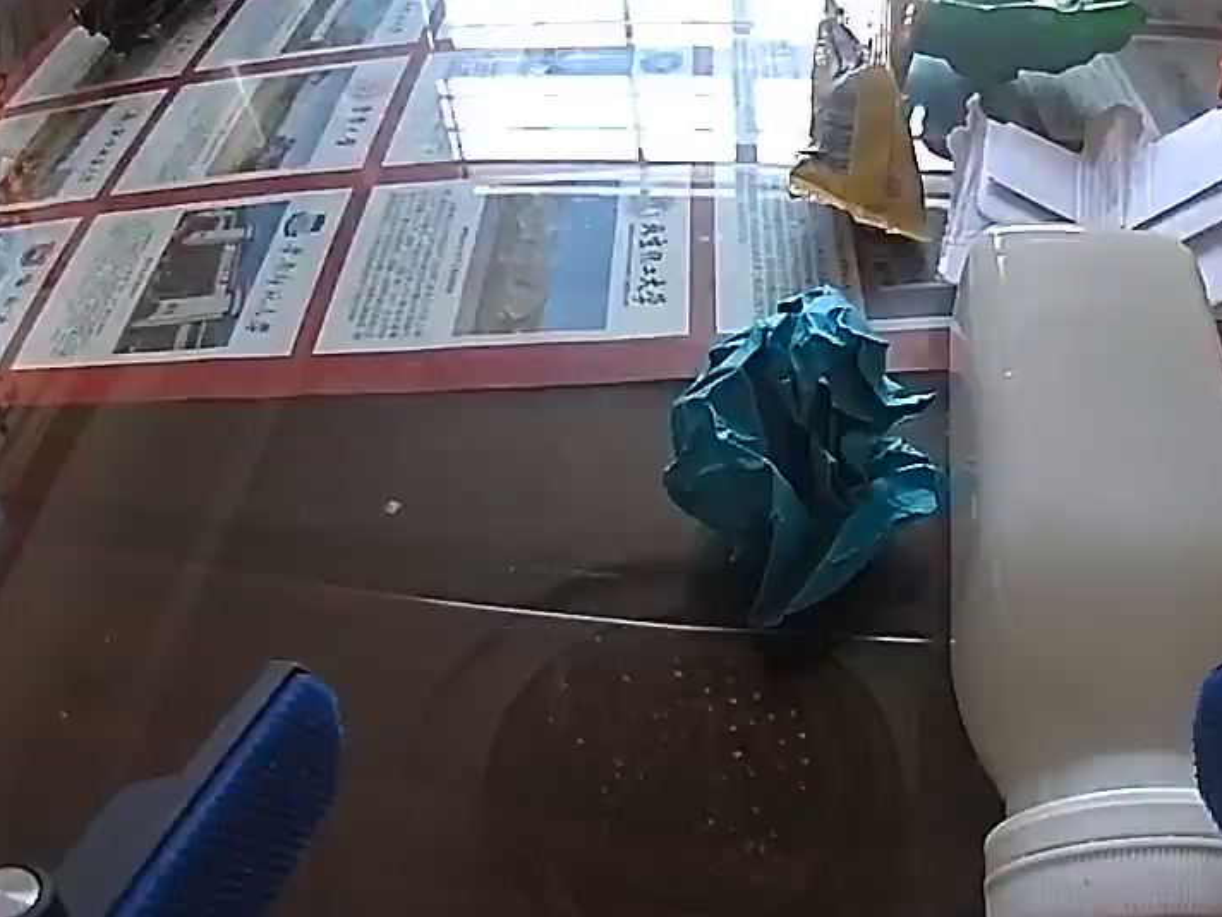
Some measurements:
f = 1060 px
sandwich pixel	not in this picture
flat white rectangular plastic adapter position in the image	can't see any flat white rectangular plastic adapter
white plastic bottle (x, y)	(1092, 552)
